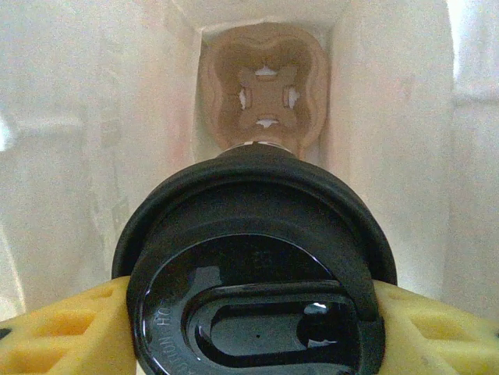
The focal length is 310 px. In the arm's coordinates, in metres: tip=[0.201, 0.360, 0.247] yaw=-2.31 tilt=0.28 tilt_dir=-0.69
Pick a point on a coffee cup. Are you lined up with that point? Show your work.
Coffee cup: at (257, 258)
Going straight down, the gripper lands at: (252, 297)
Error right in the image: about 0.001 m
Error up in the image: about 0.020 m
Image right, in the arm's axes = (cos(yaw), sin(yaw)) = (cos(-2.31), sin(-2.31)) = (-0.674, -0.739)
Image up, in the arm's axes = (-sin(yaw), cos(yaw)) = (0.739, -0.674)
Move = error right * image right + error up * image up = 0.001 * (-0.674, -0.739) + 0.020 * (0.739, -0.674) = (0.014, -0.014) m
Target = tip + move = (0.201, 0.360) + (0.014, -0.014) = (0.215, 0.346) m
Length of the move = sqrt(0.014^2 + (-0.014)^2) = 0.01980 m
Lined up (within 0.02 m)? 0.01980 < 0.02, so yes
